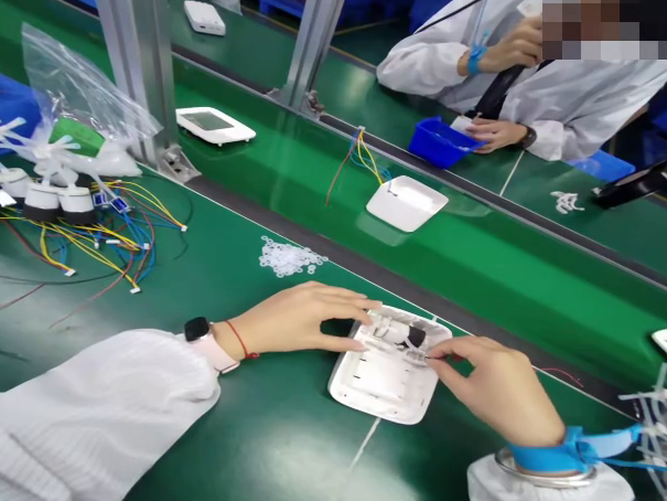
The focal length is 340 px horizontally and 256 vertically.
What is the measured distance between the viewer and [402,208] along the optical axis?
0.527 meters

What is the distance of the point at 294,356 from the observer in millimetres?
321

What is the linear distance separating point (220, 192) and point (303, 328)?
0.953 ft

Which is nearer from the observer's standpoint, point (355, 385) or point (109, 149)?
point (355, 385)

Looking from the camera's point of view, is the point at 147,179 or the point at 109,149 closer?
the point at 109,149

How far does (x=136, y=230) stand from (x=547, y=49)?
2.681ft

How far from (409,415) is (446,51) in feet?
2.738

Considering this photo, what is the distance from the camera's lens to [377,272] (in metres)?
0.434

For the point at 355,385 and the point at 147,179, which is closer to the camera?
the point at 355,385

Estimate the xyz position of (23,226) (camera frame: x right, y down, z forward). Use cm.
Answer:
(-32.5, -3.2, 34.5)

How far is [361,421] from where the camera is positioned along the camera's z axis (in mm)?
310

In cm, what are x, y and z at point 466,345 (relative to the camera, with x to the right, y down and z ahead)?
(11.1, 10.7, 28.9)

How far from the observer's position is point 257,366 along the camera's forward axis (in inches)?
12.44

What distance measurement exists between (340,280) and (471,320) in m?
0.182

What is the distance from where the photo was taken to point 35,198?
0.335m

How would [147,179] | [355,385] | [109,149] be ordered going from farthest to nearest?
[147,179] → [109,149] → [355,385]

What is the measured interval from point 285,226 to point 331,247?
0.070 m

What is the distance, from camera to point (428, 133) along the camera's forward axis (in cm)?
61.9

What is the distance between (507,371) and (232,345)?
214 mm

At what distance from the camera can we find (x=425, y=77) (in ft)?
2.507

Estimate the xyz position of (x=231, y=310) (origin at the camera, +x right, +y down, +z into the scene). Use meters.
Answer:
(-0.107, 0.084, 0.349)

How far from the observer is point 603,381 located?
0.443 metres

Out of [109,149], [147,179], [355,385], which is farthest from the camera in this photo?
[147,179]
